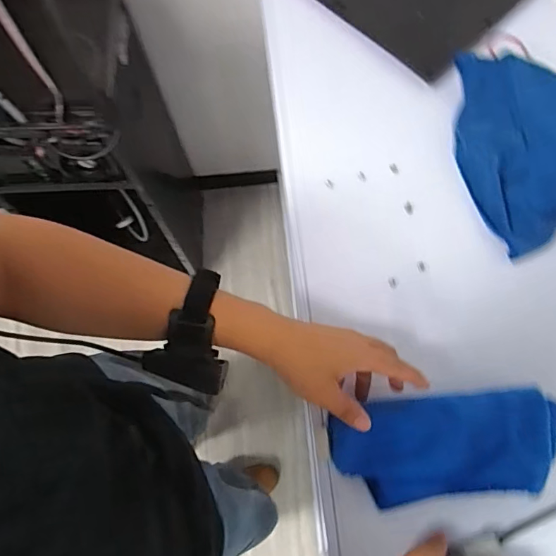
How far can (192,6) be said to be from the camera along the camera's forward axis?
1113mm

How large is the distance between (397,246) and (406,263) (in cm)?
2.4

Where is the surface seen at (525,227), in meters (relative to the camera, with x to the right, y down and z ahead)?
(0.277, -0.055, 0.506)

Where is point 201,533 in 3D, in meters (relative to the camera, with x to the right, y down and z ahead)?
(-0.075, 0.253, 0.441)

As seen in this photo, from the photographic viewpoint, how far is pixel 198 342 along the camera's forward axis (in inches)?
15.34

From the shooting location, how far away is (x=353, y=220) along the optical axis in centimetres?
54.7

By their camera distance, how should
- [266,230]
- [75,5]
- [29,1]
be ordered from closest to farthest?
[29,1], [75,5], [266,230]

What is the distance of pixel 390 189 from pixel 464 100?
13.3 centimetres

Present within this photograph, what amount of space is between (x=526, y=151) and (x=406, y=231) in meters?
0.16

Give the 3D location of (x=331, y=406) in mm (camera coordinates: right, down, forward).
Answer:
(47, 113, 393)

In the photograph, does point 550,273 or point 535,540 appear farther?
point 550,273

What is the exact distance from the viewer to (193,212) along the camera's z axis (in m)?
1.66

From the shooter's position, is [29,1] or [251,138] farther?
[251,138]

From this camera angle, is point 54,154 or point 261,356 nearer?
point 261,356

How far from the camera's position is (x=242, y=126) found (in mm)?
1418

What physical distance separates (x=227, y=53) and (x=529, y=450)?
1146 millimetres

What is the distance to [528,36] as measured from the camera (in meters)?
0.67

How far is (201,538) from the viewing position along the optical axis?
1.432 ft

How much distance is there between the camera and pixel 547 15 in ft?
2.13

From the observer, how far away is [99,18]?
946mm

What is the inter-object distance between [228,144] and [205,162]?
0.334 feet

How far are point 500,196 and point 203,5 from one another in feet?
2.86

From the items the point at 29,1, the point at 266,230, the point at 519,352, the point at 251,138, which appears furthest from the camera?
the point at 266,230
